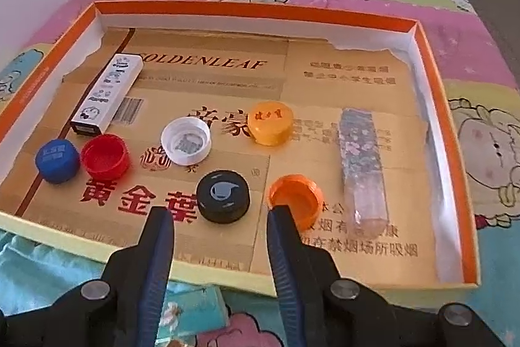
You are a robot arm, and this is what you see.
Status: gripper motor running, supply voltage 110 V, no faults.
how wide would u say the black cap seen at x=223, y=196 is
(in centimeters) Number only. -> 3.0
For a two-finger grasp, how wide is the yellow cap seen at x=271, y=123 in centimeters? Number only. -> 3.0
Depth reading at the thing seen at x=362, y=173 in centimeters? Number only. -> 20.1
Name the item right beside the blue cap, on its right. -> the red cap
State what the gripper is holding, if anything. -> The gripper isn't holding anything.
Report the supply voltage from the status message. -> 110 V
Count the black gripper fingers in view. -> two
